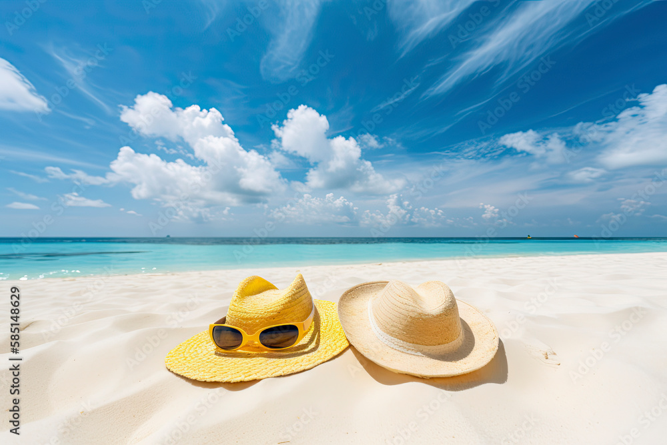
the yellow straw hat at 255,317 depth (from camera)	54cm
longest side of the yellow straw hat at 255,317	33cm
